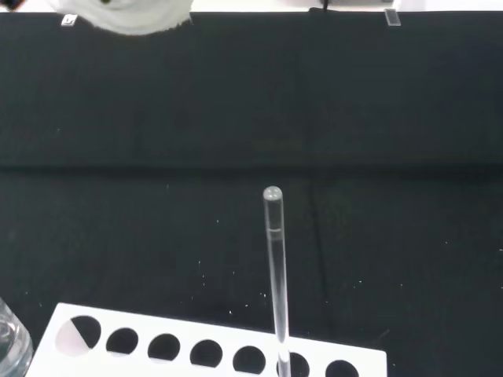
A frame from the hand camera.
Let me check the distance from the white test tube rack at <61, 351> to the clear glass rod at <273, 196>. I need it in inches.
8.3
